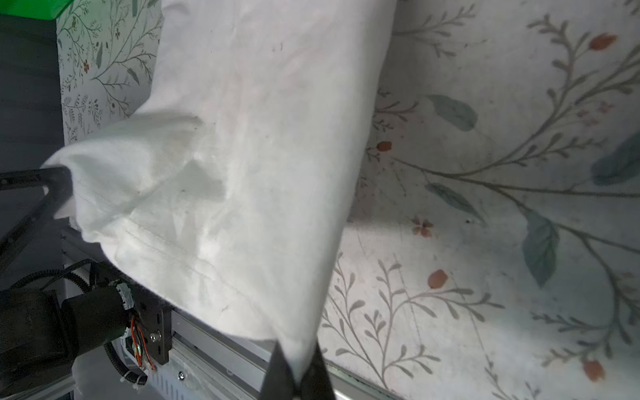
Prompt: Estimate the true distance between the spot at pixel column 24, row 324 and the spot at pixel column 402, row 237. (in centimetres)
Response: 34.9

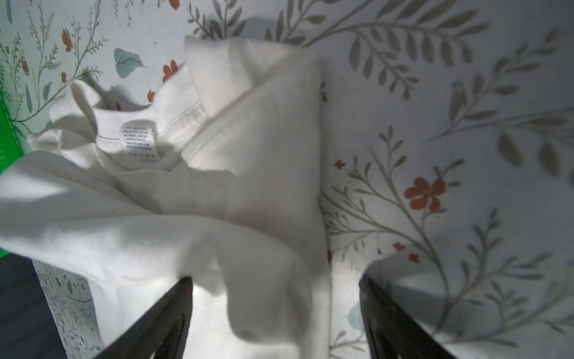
Prompt: Estimate the true distance between the spot at pixel column 445, row 134 and the spot at pixel column 71, row 117. (in centimetres)
Response: 23.9

